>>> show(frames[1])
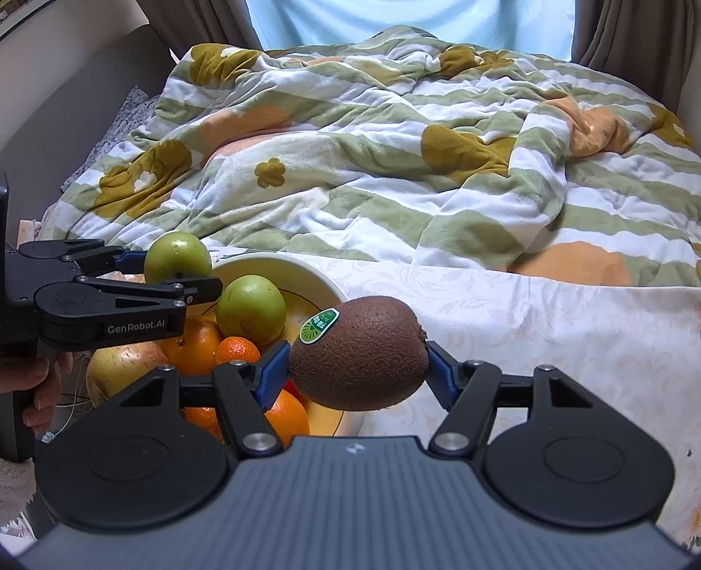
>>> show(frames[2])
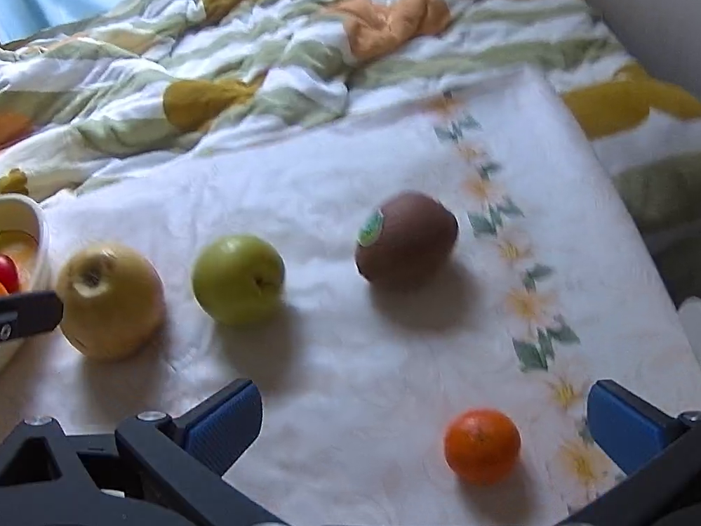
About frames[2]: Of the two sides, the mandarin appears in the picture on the right.
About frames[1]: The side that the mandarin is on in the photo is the left.
